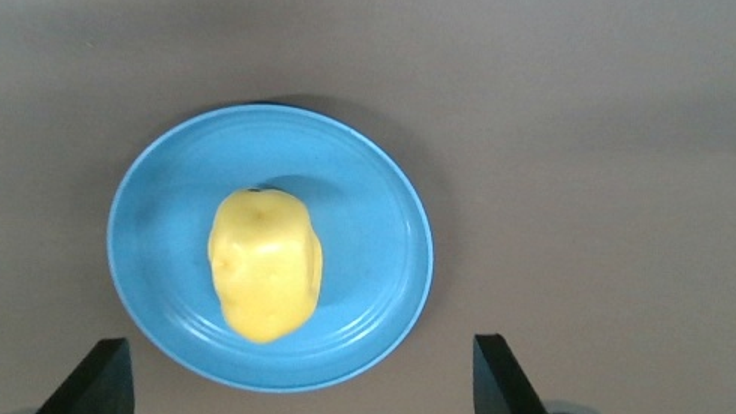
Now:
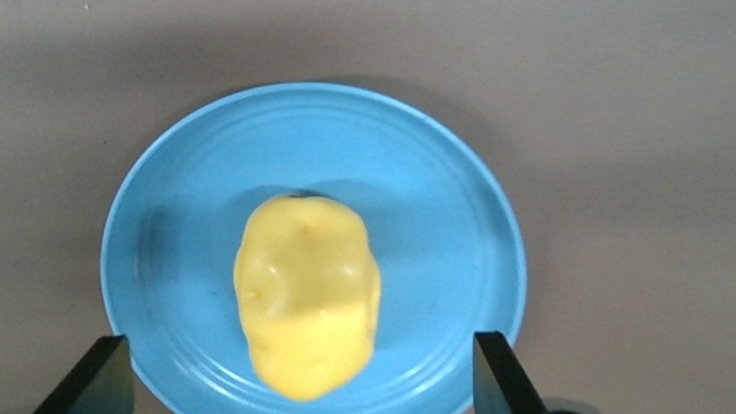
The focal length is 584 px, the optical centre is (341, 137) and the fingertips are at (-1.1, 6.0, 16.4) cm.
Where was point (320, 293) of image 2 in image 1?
[271, 263]
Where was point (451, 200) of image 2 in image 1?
[379, 191]
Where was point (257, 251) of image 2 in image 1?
[224, 232]
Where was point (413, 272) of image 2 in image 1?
[351, 245]
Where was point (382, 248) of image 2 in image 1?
[324, 227]
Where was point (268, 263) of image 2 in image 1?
[232, 241]
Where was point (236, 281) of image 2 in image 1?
[210, 254]
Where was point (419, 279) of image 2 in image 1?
[357, 251]
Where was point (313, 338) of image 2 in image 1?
[267, 296]
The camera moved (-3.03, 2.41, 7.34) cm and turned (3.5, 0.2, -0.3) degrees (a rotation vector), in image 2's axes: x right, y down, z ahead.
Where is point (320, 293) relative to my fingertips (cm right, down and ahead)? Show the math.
In image 1: (271, 263)
Lens distortion: small
Without the rotation = (271, 263) rotated by (-3.5, -0.2, 0.3) degrees = (267, 301)
Parallax in x = 267 - 320 = -53 px
Pixels from centre = 267 - 341 = -74 px
Depth = (focal length × move right - pixels from centre × move ahead) / parallax = (584 × (-3.03) - (-74) × 7.34) / (-53) = (-1769.52 - (-543.16)) / (-53) = -1226.36 / (-53) = 23.1 cm
Right of the camera = (x - centre x) × depth / focal length = (320 - 341) × 23.1 / 584 = -0.8 cm
Down from the camera = (y - centre y) × depth / focal length = (293 - 137) × 23.1 / 584 = 6.2 cm
From the fingertips = (right, down, depth) - fingertips = (-0.8, 6.2, 23.1) - (-1.1, 6.0, 16.4) = (0.3, 0.2, 6.7) cm
Is that point where the fingertips would close? no
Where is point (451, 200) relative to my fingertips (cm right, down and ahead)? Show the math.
In image 1: (379, 191)
Lens distortion: small
Without the rotation = (379, 191) rotated by (-3.5, -0.2, 0.3) degrees = (377, 227)
Parallax in x = 377 - 451 = -74 px
Pixels from centre = 377 - 341 = 36 px
Depth = (focal length × move right - pixels from centre × move ahead) / parallax = (584 × (-3.03) - 36 × 7.34) / (-74) = (-1769.52 - 264.24) / (-74) = -2033.76 / (-74) = 27.5 cm
Right of the camera = (x - centre x) × depth / focal length = (451 - 341) × 27.5 / 584 = 5.2 cm
Down from the camera = (y - centre y) × depth / focal length = (200 - 137) × 27.5 / 584 = 3.0 cm
From the fingertips = (right, down, depth) - fingertips = (5.2, 3.0, 27.5) - (-1.1, 6.0, 16.4) = (6.3, -3.0, 11.1) cm
Is that point where the fingertips would close? no
